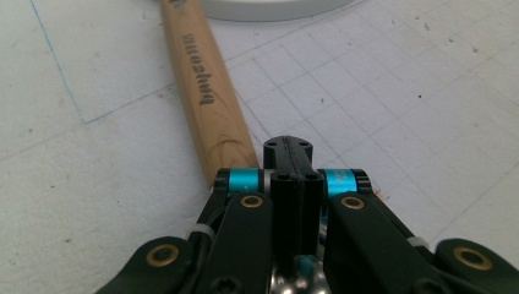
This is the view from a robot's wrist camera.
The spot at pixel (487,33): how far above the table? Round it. around 0 cm
